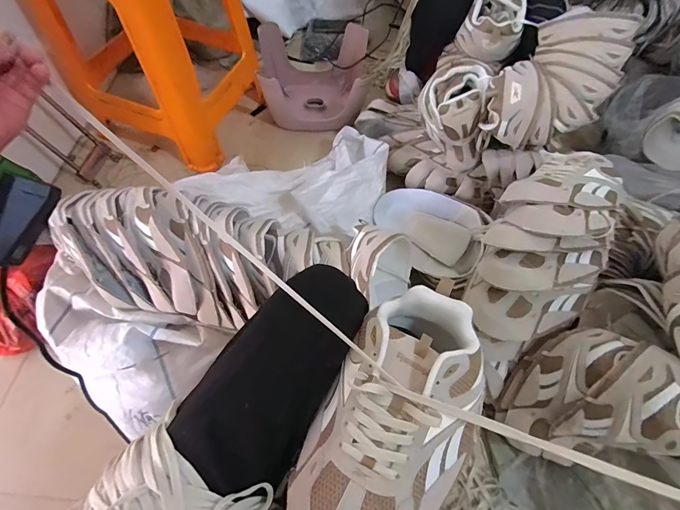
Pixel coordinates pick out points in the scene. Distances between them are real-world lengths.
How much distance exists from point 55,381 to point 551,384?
2.870ft

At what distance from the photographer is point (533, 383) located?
573mm

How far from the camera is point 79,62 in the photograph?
33.09 inches

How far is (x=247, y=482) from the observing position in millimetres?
310

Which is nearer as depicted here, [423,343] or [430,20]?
[423,343]

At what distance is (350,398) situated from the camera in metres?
0.322

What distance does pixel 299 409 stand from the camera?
336 mm

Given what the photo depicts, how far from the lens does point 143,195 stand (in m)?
0.573

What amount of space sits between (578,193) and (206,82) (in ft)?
3.560

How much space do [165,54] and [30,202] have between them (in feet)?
2.030

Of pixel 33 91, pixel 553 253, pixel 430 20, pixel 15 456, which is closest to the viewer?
pixel 33 91

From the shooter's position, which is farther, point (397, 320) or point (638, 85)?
point (638, 85)

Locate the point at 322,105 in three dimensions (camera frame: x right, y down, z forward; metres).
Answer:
(-0.054, -0.455, 1.058)

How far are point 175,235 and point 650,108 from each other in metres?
1.217

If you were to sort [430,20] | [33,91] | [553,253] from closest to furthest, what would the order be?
[33,91]
[553,253]
[430,20]

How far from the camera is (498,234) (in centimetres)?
57.0

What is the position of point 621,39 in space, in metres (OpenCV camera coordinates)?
(0.505, -0.386, 0.625)

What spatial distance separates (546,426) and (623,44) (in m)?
0.688

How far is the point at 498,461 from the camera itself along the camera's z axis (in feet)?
2.102

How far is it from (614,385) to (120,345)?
734 millimetres

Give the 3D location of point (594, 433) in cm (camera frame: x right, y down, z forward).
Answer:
(37.3, 26.2, 51.1)

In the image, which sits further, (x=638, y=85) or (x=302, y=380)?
(x=638, y=85)

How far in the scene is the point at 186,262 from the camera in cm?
58.0
